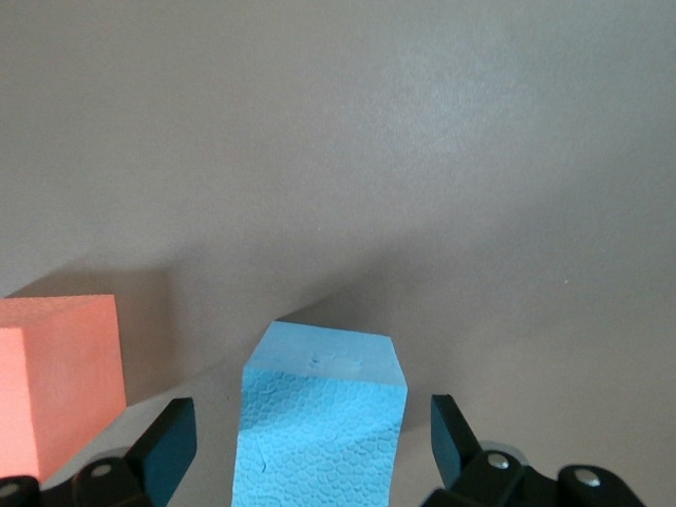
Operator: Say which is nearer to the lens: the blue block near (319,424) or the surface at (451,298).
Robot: blue block near (319,424)
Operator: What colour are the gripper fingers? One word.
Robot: Black
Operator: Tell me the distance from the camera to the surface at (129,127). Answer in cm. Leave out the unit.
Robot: 19.6
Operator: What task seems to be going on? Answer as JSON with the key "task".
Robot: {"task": "picking up or placing a block"}
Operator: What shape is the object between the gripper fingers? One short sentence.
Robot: It is a rectangular block.
